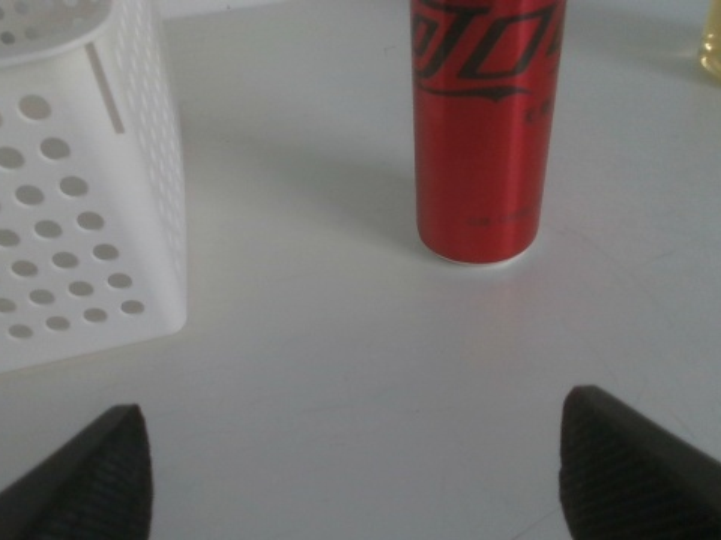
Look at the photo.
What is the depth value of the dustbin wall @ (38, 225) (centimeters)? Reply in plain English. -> The depth is 26 centimetres.
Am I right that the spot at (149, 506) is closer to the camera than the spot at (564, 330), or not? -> Yes.
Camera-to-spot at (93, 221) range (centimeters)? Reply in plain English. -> Approximately 26 centimetres.
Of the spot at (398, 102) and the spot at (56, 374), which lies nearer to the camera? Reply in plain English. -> Pretty sure it's the spot at (56, 374).
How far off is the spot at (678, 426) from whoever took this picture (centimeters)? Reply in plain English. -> Maybe 24 centimetres.
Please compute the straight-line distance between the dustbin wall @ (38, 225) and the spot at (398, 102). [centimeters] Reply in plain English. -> Roughly 26 centimetres in a straight line.
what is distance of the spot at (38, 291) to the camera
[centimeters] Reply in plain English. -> I'd estimate 28 centimetres.
